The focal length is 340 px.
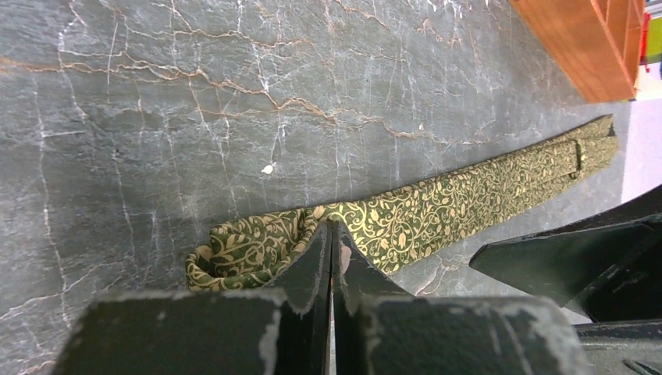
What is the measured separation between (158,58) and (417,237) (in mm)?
147

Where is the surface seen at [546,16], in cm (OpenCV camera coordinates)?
(17.7, -14.6, 28.2)

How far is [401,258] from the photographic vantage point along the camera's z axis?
18.2 cm

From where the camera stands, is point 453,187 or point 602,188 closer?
point 453,187

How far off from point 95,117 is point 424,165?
16.4 centimetres

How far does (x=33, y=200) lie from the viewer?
0.296 ft

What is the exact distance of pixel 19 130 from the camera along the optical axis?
0.289 ft

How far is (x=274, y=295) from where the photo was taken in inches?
1.37

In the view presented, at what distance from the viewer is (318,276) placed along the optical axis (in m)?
0.086

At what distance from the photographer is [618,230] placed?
0.489 ft

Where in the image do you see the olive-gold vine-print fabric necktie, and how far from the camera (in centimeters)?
[436,207], 19.7 centimeters

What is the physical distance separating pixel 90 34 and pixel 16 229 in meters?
0.057

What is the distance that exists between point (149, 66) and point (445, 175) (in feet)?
0.559

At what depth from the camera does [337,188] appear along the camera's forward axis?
0.528 feet

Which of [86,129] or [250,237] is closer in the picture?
[86,129]

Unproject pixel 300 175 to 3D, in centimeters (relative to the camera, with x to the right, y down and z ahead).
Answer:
(-1.5, -0.6, 14.7)

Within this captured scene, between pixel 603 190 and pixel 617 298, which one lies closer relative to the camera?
pixel 617 298

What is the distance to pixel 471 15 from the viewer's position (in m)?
0.235
